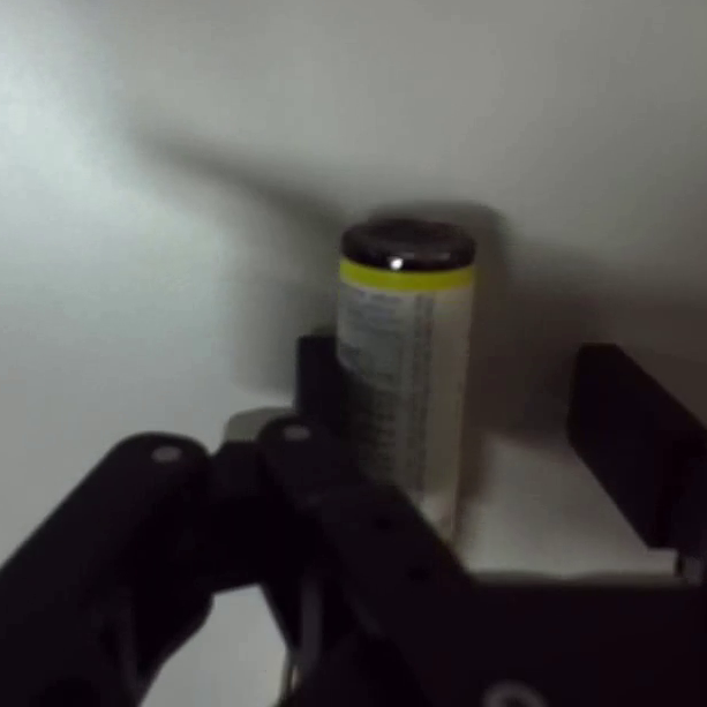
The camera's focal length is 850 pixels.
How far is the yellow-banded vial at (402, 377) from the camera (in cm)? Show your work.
True size ≈ 2.2 cm
Edges: (345, 373), (466, 382)
Size in pixels = √((466 − 345)² + (382 − 373)²) = 121 px
Distance = focal length × true size ÷ size in pixels = 850 × 2.2 ÷ 121 = 15.5 cm
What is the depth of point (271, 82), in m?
0.155
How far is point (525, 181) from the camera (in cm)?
15.8
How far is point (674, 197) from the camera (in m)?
0.158
